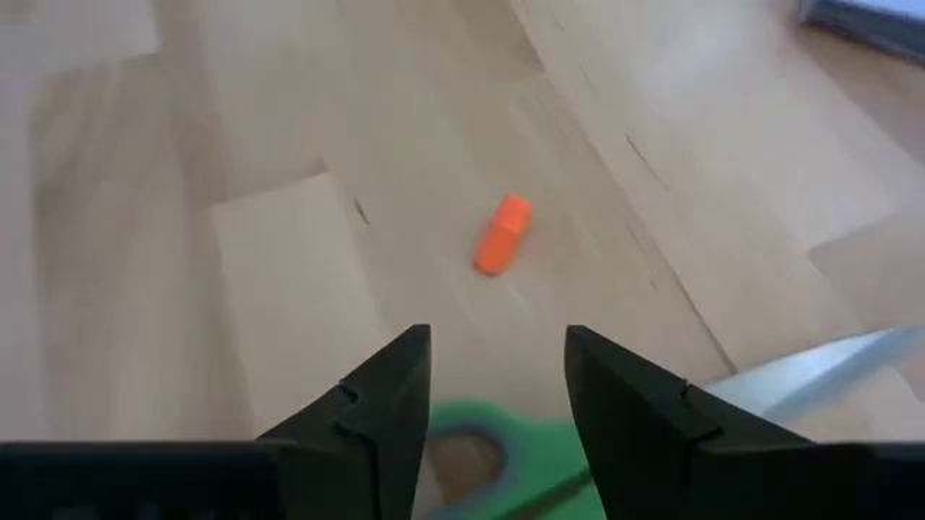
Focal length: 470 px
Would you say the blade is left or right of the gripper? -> Right.
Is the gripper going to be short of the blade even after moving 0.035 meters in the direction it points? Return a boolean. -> False
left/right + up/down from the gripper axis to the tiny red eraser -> Right 0.003 meters, up 0.013 meters.
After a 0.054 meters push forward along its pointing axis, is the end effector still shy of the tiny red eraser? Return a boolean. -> False
